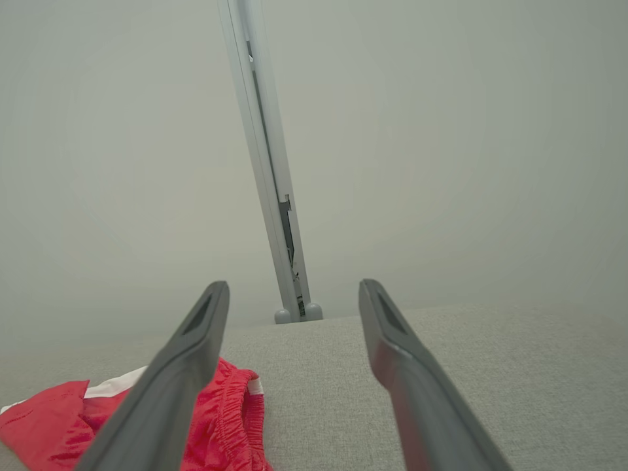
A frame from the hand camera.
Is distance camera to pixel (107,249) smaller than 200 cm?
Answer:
Yes.
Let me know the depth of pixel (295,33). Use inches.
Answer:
22.7 in.
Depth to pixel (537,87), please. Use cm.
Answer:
60.4 cm.
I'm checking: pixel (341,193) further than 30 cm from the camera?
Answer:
Yes.
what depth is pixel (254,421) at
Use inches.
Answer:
10.7 in.
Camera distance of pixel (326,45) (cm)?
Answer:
58.3 cm.
